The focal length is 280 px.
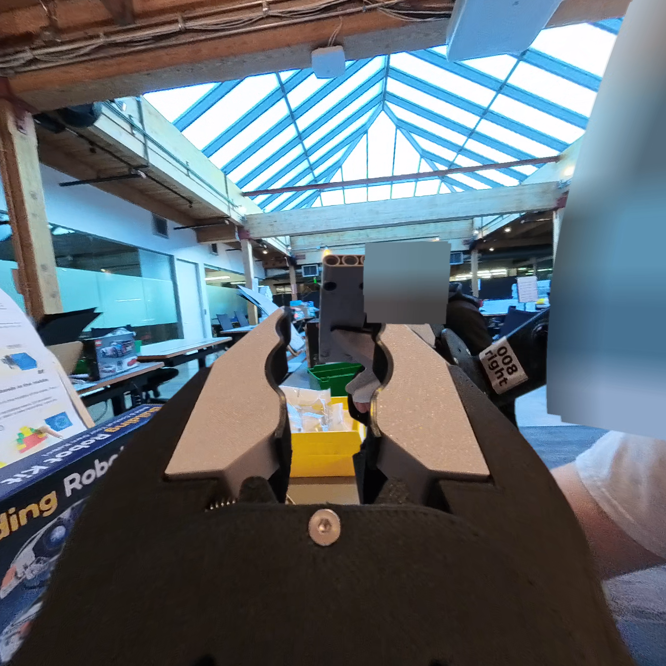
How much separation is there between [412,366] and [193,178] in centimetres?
598.4

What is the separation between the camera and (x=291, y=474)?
0.58 m

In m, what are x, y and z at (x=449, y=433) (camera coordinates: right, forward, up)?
(0.030, 0.071, -0.026)

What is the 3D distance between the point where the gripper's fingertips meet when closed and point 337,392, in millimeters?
790

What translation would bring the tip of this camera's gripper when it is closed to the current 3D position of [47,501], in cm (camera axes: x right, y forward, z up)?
(-24.8, 9.1, -16.1)

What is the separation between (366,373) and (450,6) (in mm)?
2879

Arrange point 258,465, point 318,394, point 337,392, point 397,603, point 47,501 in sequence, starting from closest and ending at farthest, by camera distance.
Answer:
point 397,603 < point 258,465 < point 47,501 < point 318,394 < point 337,392

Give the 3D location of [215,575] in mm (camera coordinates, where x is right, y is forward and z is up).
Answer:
(-19, 45, -39)

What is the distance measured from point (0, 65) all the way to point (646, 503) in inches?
157.92

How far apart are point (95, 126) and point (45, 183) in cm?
142.9

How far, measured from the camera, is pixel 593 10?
1.91m

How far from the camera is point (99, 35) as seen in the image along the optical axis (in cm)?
205.6

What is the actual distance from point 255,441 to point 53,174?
5.75 metres

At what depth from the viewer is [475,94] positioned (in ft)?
15.96

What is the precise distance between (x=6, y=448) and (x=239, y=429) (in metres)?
0.45

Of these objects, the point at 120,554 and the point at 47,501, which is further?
the point at 47,501

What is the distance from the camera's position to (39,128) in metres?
3.37

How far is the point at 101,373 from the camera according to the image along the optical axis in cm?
177.7

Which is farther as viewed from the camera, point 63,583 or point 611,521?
point 611,521

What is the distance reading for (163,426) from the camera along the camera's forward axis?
7.4cm

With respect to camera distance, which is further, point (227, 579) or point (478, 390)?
point (478, 390)

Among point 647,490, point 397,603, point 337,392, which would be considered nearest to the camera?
point 397,603

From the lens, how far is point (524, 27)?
166.7cm

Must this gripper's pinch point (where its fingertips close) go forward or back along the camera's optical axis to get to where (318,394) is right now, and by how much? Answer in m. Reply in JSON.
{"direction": "forward", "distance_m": 0.591}

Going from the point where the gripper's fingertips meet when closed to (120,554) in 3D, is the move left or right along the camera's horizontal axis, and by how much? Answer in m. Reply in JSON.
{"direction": "left", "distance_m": 0.038}

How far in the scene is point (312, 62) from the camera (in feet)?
6.79

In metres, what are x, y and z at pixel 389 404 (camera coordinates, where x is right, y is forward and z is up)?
(0.016, 0.079, -0.020)
